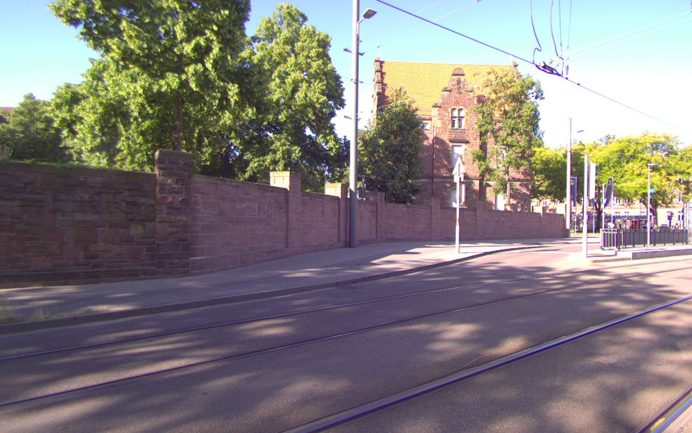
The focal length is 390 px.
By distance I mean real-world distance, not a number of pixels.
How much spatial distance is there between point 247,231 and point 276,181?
7.90 feet

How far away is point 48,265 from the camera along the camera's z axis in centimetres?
785

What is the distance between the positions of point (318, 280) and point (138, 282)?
369 cm

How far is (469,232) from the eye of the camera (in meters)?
27.0

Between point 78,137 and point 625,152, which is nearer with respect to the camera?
point 78,137

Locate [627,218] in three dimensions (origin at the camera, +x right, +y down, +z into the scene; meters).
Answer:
(52.59, 0.31, 71.79)

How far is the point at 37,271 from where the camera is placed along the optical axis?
777 centimetres

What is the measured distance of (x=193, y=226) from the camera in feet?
30.6

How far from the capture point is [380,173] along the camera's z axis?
2593 centimetres

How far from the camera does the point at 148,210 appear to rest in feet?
29.0

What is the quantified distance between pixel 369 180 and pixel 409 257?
13.8m

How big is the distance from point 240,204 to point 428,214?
1545 centimetres

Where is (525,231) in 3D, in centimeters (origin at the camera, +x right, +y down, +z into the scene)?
(1489, 116, 3199)

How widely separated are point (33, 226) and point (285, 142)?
994 inches

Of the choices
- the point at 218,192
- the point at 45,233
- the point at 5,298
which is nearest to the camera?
the point at 5,298

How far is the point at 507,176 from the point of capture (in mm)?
38752

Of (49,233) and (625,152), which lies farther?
(625,152)

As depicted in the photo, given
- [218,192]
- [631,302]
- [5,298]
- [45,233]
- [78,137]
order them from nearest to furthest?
[5,298] < [631,302] < [45,233] < [218,192] < [78,137]

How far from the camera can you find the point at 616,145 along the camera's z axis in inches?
1885

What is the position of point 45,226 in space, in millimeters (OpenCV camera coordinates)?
(-5918, 199, 7896)

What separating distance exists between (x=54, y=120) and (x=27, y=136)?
5712 cm

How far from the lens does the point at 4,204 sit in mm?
7571

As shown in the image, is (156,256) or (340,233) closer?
(156,256)
